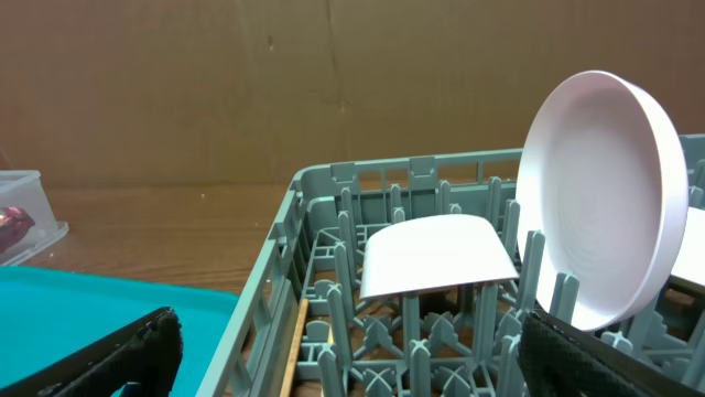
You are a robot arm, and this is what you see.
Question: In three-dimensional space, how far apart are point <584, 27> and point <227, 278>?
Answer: They're about 57.5 centimetres apart.

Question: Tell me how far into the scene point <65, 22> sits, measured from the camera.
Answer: Around 61.4 centimetres.

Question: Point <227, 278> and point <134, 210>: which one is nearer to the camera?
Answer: Closer: point <227, 278>

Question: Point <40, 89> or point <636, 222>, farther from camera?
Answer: Point <40, 89> is the more distant one.

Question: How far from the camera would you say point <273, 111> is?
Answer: 61.6 centimetres from the camera.

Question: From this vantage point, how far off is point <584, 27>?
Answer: Looks like 48.6 centimetres.

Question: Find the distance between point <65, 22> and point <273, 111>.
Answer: 39.4 centimetres

